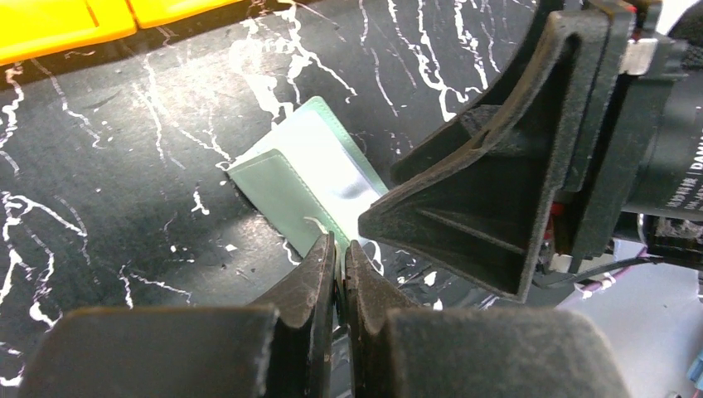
Give me the range from the camera to pixel (x=170, y=258).
22.1 centimeters, roughly.
Which object, pixel (x=106, y=311) or pixel (x=143, y=61), has more distance to the camera?
Looks like pixel (x=143, y=61).
I need to know which is nearer the camera, pixel (x=67, y=268) or pixel (x=432, y=243).
It's pixel (x=432, y=243).
what depth is pixel (x=43, y=259) at
19.3 centimeters from the camera.
Tell me the distance between pixel (x=170, y=258) and pixel (x=432, y=243).
Close to 16.0 centimeters.
depth from camera for pixel (x=417, y=220)
Roughly 16.0 centimeters.
